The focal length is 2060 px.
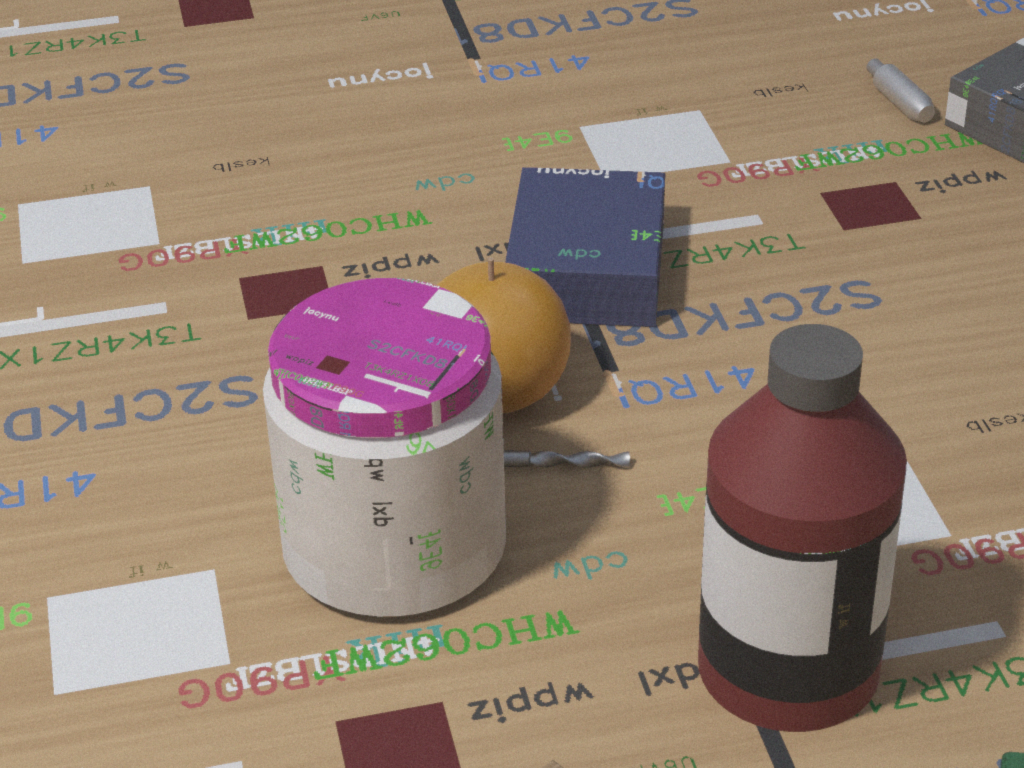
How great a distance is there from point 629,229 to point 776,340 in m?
0.27

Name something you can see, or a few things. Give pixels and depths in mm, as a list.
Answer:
- jar (386, 446): 724 mm
- bottle (800, 540): 673 mm

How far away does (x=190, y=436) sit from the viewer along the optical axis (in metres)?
0.87

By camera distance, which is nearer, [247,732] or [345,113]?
[247,732]

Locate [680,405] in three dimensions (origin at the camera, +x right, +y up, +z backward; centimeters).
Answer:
(7.2, -0.9, -87.5)

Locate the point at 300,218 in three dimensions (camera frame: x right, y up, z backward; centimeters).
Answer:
(-10.2, 8.0, -99.4)

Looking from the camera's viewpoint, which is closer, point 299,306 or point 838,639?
point 838,639

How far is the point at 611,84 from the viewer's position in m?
1.09

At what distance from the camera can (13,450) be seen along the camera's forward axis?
0.86m

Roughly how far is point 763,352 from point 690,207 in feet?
0.39

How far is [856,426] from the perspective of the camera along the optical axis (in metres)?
0.67

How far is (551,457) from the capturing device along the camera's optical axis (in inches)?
33.16

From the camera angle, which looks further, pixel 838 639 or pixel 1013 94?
pixel 1013 94

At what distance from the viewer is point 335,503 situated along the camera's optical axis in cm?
74.0

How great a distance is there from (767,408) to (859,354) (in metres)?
0.04

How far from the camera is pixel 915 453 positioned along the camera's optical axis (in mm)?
847

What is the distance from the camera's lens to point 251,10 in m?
1.16

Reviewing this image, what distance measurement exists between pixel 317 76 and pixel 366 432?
0.43 metres
